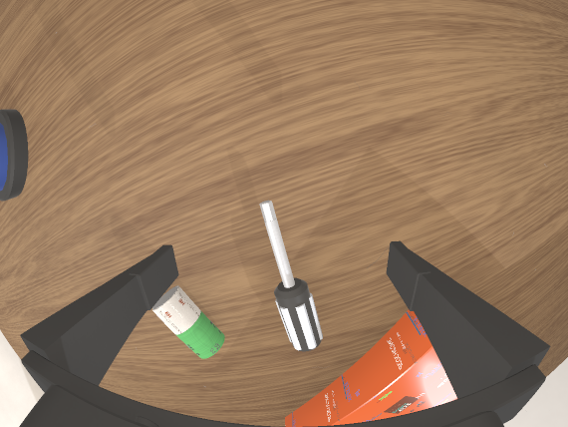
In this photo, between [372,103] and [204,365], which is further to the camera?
[204,365]

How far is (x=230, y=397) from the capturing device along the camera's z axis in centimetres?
19.8

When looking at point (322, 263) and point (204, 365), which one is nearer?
point (322, 263)

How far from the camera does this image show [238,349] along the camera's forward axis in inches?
6.92

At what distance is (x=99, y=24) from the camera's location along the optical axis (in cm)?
10.8

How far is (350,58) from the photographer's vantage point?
0.12m

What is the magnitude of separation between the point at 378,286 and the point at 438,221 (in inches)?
2.40

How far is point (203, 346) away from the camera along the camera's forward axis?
145mm

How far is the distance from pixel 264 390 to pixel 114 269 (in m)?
0.17

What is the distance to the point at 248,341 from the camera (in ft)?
0.57

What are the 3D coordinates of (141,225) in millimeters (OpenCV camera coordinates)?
(-97, 8, 149)

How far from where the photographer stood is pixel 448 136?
127 millimetres

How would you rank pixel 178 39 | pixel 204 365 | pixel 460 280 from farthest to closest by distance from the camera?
pixel 204 365
pixel 460 280
pixel 178 39

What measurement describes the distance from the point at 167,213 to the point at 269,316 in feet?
0.32

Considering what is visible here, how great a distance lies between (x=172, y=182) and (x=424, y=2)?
20.2 cm

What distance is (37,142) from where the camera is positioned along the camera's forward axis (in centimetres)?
13.2

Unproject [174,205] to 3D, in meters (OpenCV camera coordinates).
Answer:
(-0.068, -0.005, 0.144)
